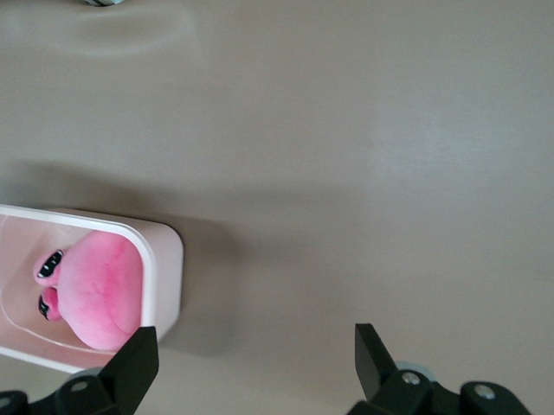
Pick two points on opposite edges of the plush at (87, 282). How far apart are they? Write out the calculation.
Actual size ≈ 16.4 cm
Opposite edges: (87, 233), (87, 345)
Size in pixels = 345 - 233 = 112 px
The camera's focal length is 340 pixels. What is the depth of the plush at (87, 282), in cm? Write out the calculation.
Depth = focal length * actual size / size in pixels = 340 * 16.4 / 112 = 49.8 cm
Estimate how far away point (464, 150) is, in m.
0.472
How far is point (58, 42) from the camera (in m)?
0.589
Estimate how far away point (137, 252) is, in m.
0.492
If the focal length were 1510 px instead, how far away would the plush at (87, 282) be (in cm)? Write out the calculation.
Depth = focal length * actual size / size in pixels = 1510 * 16.4 / 112 = 221.1 cm
